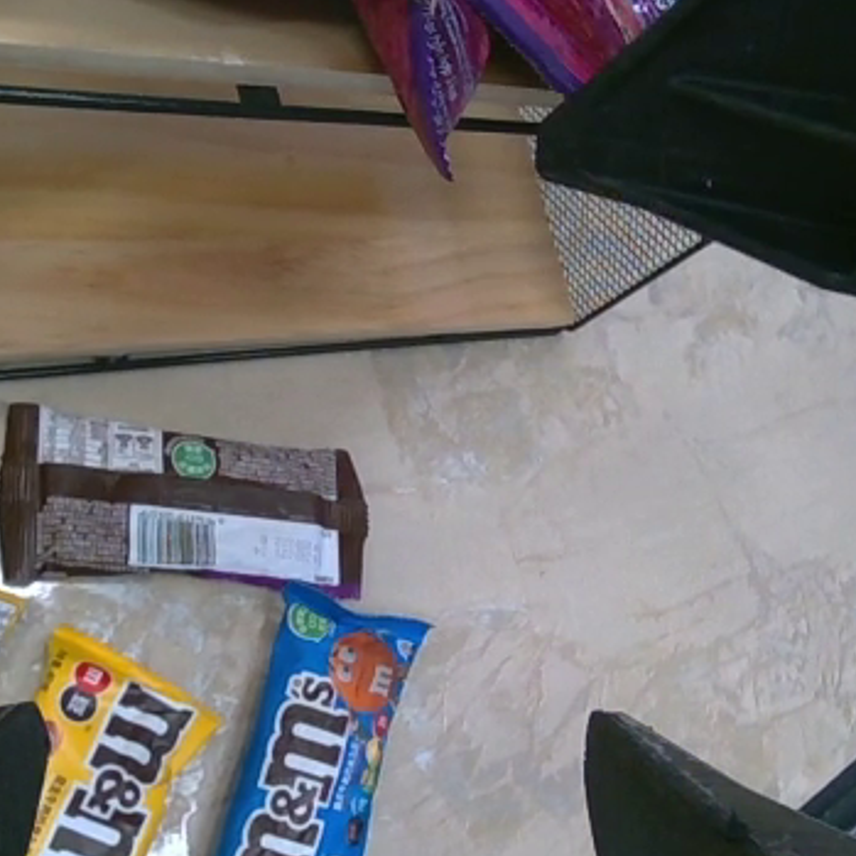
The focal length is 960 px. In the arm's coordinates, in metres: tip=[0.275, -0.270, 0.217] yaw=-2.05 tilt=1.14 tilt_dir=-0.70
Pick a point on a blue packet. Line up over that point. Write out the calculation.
Blue packet: pixel (290, 852)
Where the gripper would land: (89, 771)
Offset right in the picture ~ 0.070 m
Offset up in the picture ~ -0.027 m
Picture right, in the arm's axes = (cos(yaw), sin(yaw)) = (cos(-2.05), sin(-2.05)) = (-0.461, -0.887)
Picture up, in the arm's axes = (-sin(yaw), cos(yaw)) = (0.887, -0.461)
Move = offset right * picture right + offset up * picture up = 0.070 * (-0.461, -0.887) + (-0.027) * (0.887, -0.461) = (-0.056, -0.050) m
Goal = tip + move = (0.275, -0.270) + (-0.056, -0.050) = (0.219, -0.320) m
Length of the move = sqrt((-0.056)**2 + (-0.050)**2) = 0.075 m
Already lined up (within 0.02 m)? 0.075 >= 0.02, so no
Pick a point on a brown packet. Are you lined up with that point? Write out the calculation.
Brown packet: pixel (99, 496)
Where the gripper would land: (89, 771)
Offset right in the picture ~ -0.002 m
Offset up in the picture ~ 0.093 m
Picture right, in the arm's axes = (cos(yaw), sin(yaw)) = (cos(-2.05), sin(-2.05)) = (-0.461, -0.887)
Picture up, in the arm's axes = (-sin(yaw), cos(yaw)) = (0.887, -0.461)
Move = offset right * picture right + offset up * picture up = -0.002 * (-0.461, -0.887) + 0.093 * (0.887, -0.461) = (0.083, -0.041) m
Goal = tip + move = (0.275, -0.270) + (0.083, -0.041) = (0.358, -0.311) m
Length of the move = sqrt(0.083**2 + (-0.041)**2) = 0.093 m
Lined up (within 0.02 m)? 0.093 >= 0.02, so no
